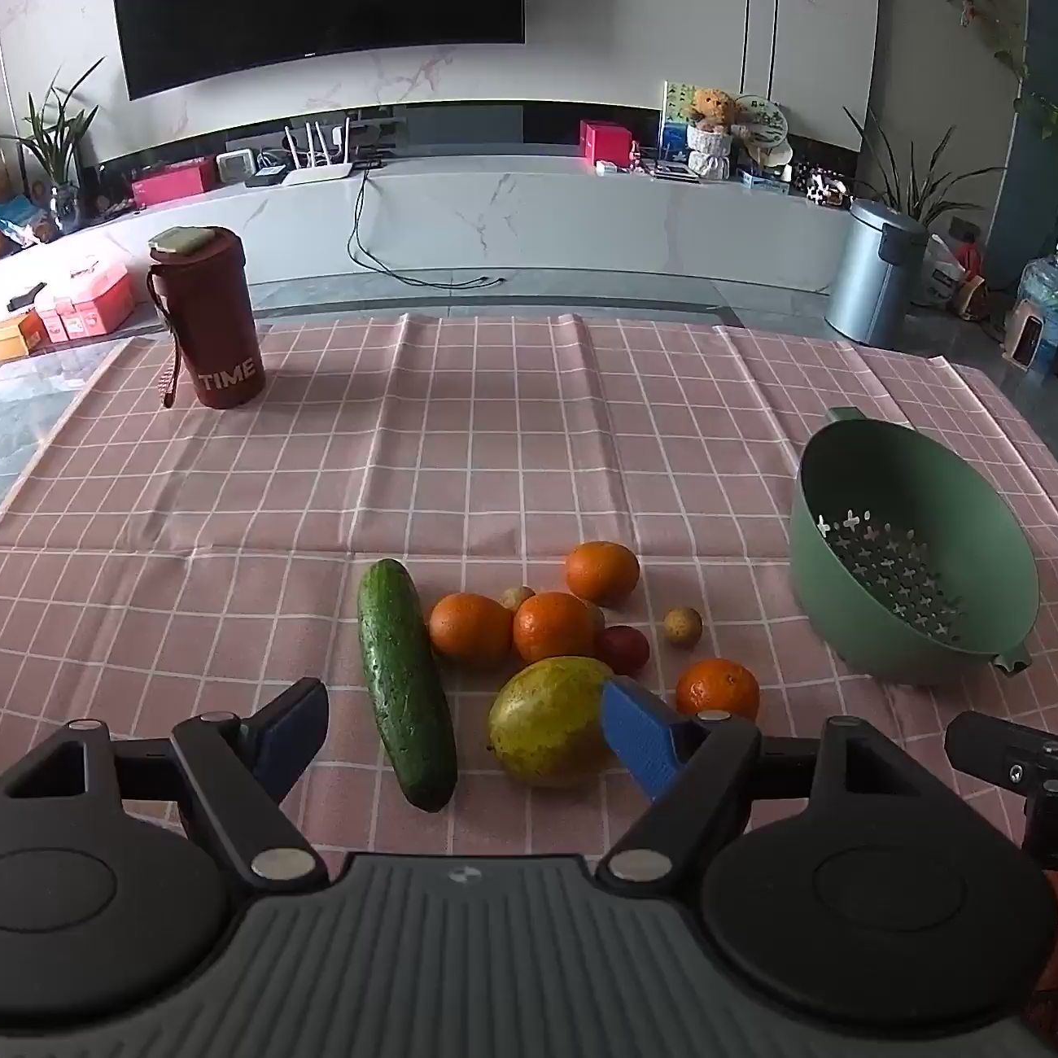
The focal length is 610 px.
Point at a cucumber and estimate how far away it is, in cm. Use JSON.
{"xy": [413, 718], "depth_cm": 28.4}
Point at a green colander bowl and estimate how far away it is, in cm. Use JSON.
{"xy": [915, 574], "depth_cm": 36.2}
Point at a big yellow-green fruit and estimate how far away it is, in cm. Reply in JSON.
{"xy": [544, 721], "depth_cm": 25.7}
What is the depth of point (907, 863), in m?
0.050
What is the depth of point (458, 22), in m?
1.193
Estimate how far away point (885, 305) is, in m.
1.278
